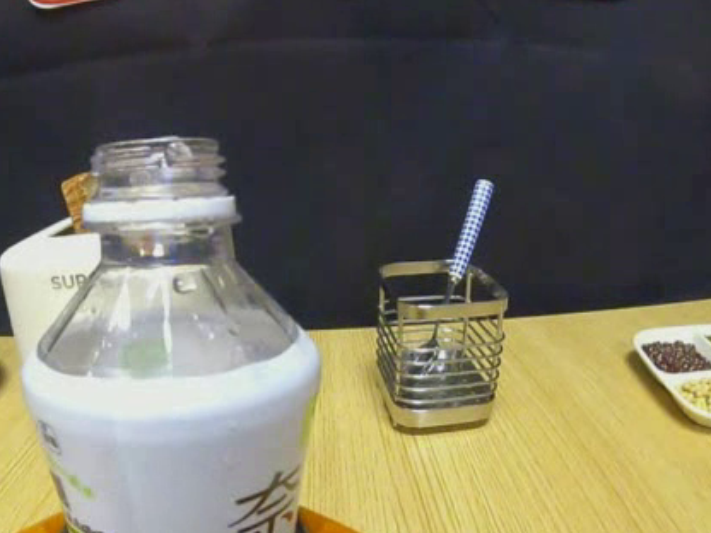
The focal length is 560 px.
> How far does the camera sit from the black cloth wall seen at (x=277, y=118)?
47.5 centimeters
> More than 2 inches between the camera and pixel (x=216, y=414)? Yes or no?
yes
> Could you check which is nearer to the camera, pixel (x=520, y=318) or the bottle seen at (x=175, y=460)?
the bottle seen at (x=175, y=460)
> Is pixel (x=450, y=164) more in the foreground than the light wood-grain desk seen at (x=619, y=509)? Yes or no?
no
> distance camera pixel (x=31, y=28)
43.3 centimeters
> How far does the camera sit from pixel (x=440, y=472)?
28.7 centimeters
